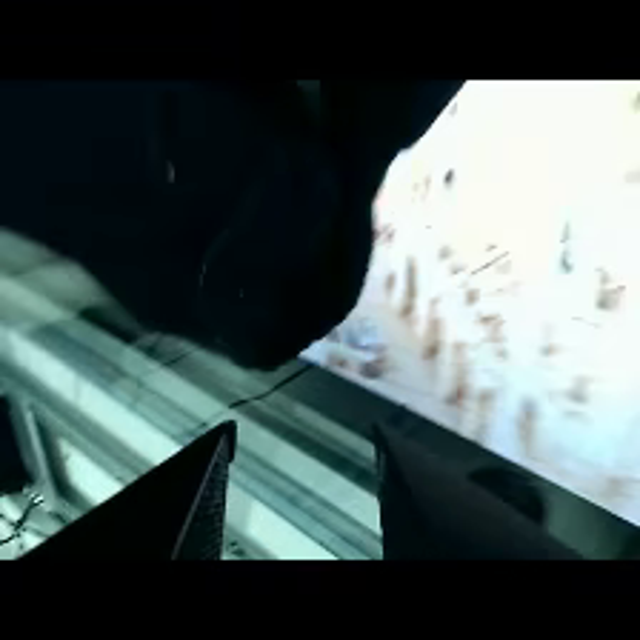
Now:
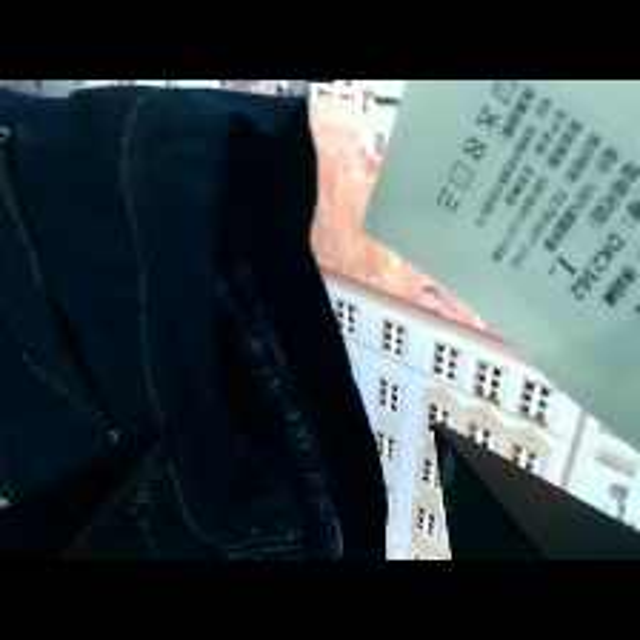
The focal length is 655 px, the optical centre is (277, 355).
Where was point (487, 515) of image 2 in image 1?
on the gripper
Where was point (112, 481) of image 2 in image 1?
on the gripper
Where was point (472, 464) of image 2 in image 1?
on the gripper
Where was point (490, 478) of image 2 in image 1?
on the gripper
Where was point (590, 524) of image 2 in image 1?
on the gripper
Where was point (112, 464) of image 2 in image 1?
on the gripper
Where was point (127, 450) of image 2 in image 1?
on the gripper
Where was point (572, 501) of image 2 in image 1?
on the gripper
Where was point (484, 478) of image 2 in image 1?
on the gripper
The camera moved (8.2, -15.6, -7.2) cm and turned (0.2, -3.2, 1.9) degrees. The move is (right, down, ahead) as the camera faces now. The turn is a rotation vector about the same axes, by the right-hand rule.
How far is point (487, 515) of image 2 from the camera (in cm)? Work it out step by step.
Same point in image 1: it moves with the camera, so can't triangulate
Estimated depth ≈ 13.1 cm
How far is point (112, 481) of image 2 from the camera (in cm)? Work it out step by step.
Same point in image 1: it moves with the camera, so can't triangulate
Estimated depth ≈ 12.8 cm
